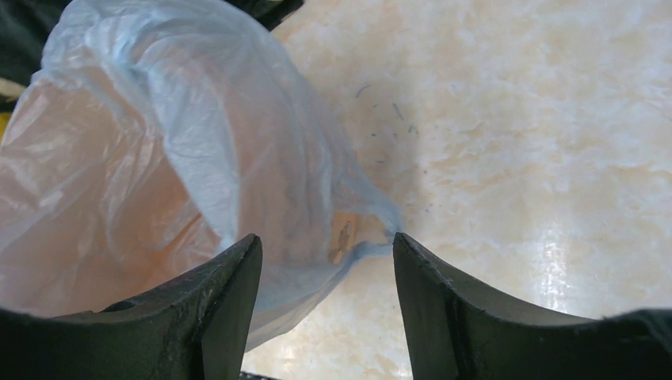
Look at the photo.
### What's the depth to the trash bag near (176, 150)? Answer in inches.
7.3 inches

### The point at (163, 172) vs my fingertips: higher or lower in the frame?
Higher

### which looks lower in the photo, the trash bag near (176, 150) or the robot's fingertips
The robot's fingertips

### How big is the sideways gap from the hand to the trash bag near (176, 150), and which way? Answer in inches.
Left: 3.2 inches

